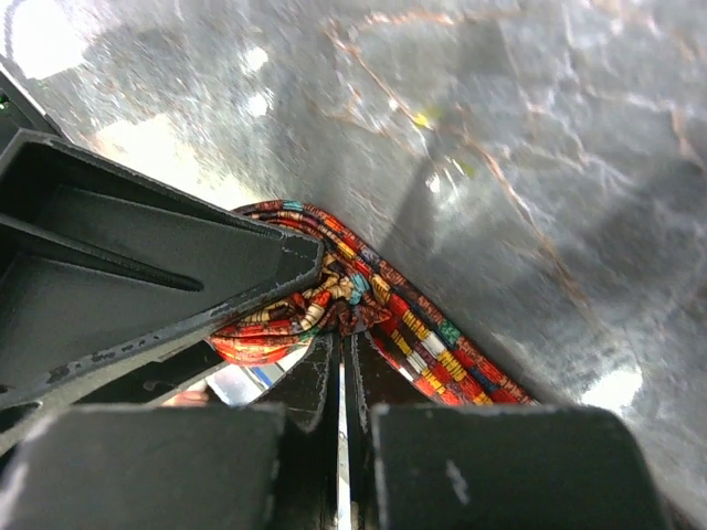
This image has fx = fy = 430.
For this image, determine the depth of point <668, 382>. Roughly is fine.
8 cm
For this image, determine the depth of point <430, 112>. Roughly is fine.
8 cm
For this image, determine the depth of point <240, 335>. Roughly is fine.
12 cm
